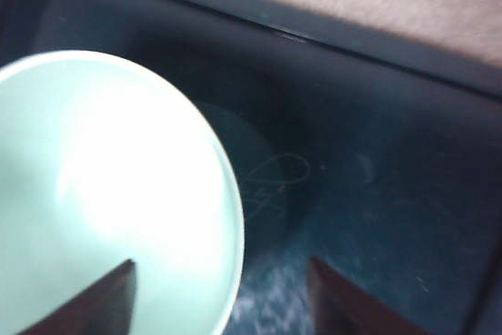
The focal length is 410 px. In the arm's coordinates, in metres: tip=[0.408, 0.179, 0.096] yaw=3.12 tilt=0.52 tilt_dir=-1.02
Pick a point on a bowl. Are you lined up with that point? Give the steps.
Bowl: pixel (59, 203)
Going straight down, the gripper lands at: (235, 264)
Error right in the picture ≈ -0.092 m
Error up in the picture ≈ 0.018 m
Picture right, in the arm's axes = (cos(yaw), sin(yaw)) = (cos(3.12), sin(3.12)) = (-1.000, 0.022)
Picture up, in the arm's axes = (-sin(yaw), cos(yaw)) = (-0.022, -1.000)
Move = error right * picture right + error up * picture up = -0.092 * (-1.000, 0.022) + 0.018 * (-0.022, -1.000) = (0.092, -0.020) m
New position = tip + move = (0.408, 0.179) + (0.092, -0.020) = (0.500, 0.159) m
Length of the move = sqrt(0.092^2 + (-0.020)^2) = 0.094 m
Lined up (within 0.02 m)? 0.094 >= 0.02, so no
